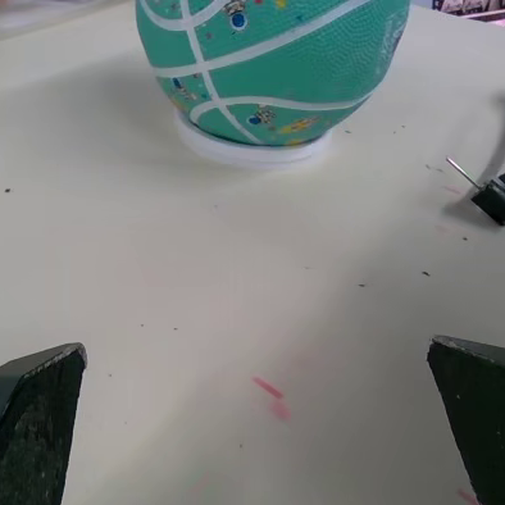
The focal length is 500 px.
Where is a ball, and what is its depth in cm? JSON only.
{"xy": [258, 71], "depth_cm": 26.8}
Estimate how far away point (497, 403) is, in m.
0.08
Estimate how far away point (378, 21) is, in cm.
26.5
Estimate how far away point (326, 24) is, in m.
0.25
